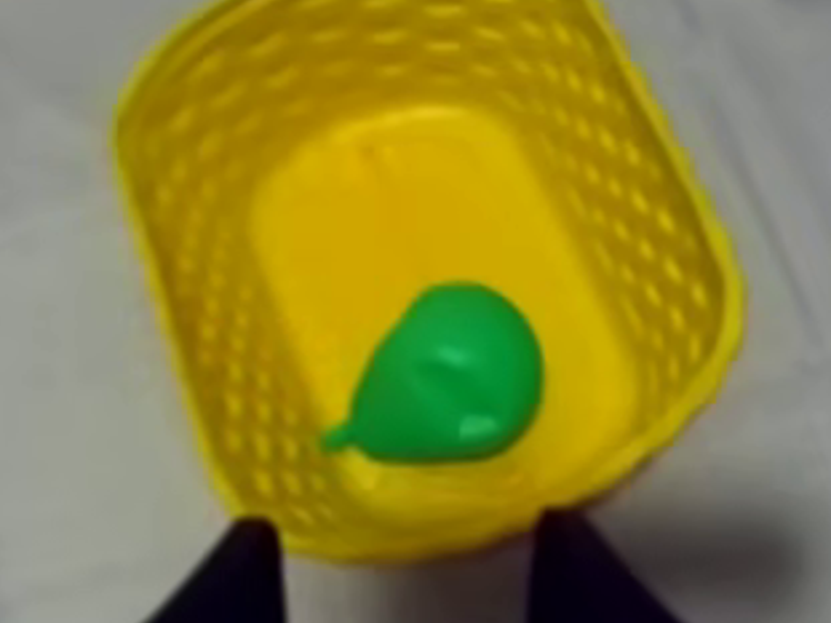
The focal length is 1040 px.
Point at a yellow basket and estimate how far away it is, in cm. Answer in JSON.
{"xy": [191, 76], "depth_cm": 37.0}
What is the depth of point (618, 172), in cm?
38.0
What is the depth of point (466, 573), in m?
0.389
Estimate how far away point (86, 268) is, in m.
0.442
